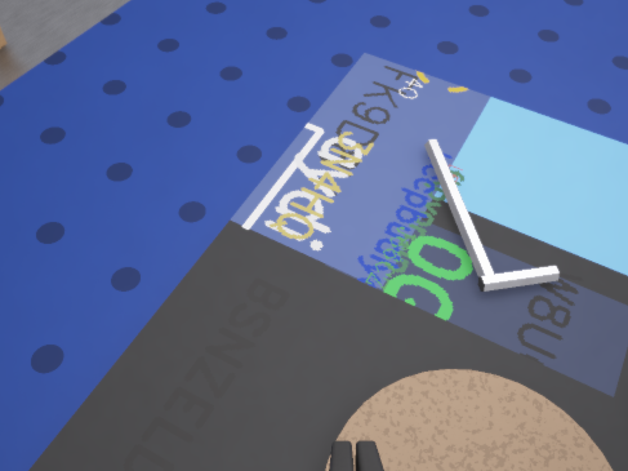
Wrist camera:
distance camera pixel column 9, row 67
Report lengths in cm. About 138 cm from the camera.
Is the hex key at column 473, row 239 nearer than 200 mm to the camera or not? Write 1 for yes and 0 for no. 0
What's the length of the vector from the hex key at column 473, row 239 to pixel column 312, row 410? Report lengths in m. 0.11 m
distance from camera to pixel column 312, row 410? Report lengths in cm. Somewhere near 23 cm.
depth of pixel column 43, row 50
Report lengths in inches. Approximately 56 in.
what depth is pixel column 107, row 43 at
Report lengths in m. Its depth is about 0.37 m.
